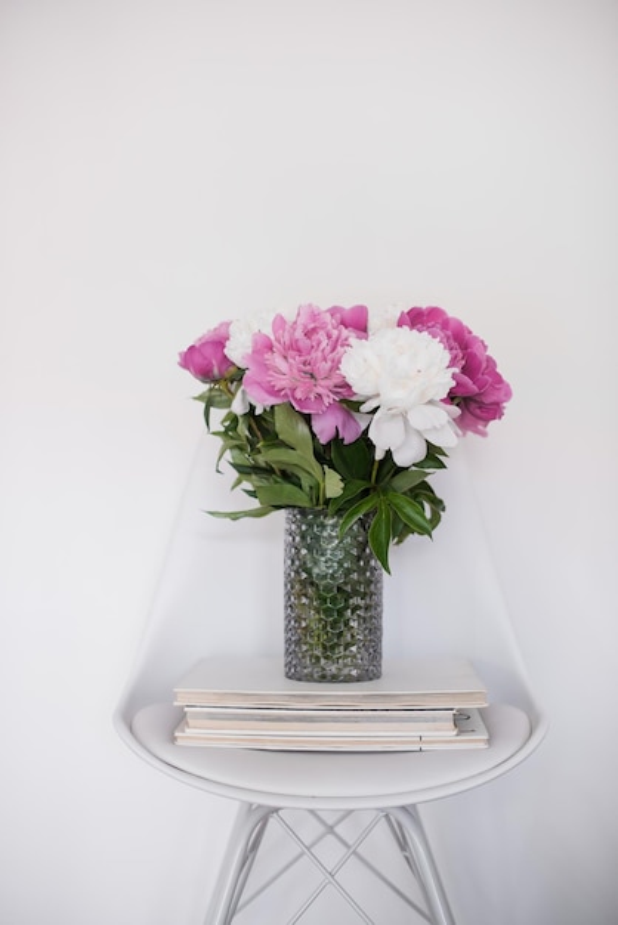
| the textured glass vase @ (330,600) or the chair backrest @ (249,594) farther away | chair backrest |
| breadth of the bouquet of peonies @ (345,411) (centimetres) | 31.2 |
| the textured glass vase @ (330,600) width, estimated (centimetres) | 10.1 |
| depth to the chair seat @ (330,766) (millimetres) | 1656 |
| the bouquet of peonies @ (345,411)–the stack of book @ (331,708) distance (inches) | 11.9 |
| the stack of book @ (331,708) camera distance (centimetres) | 169.8 |
